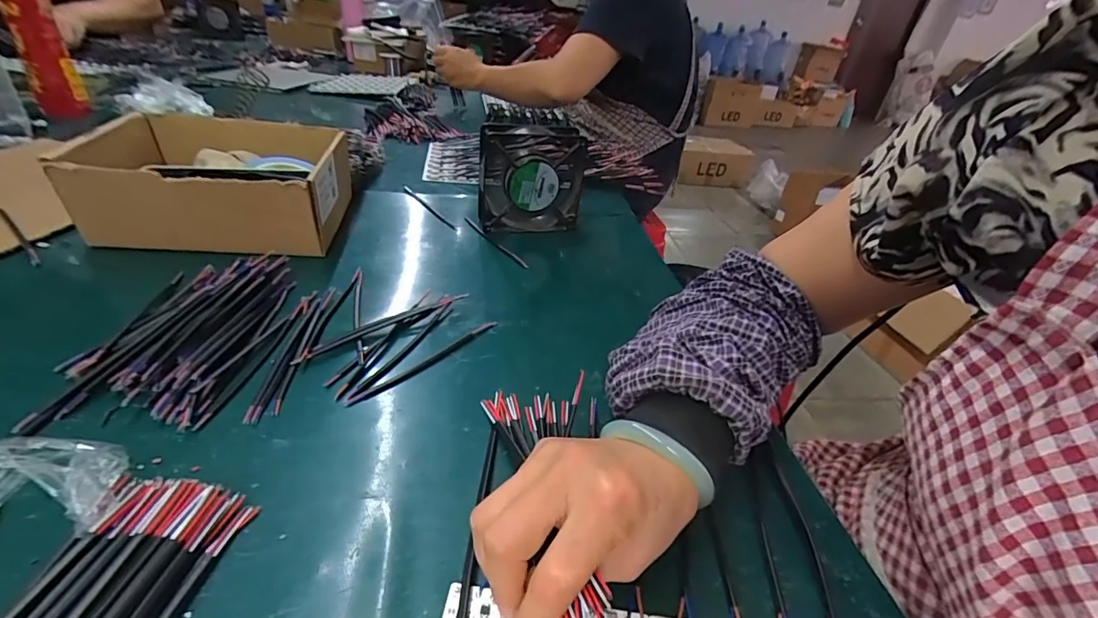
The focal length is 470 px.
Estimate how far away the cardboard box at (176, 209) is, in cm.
51.1
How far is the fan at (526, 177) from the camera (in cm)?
55.7
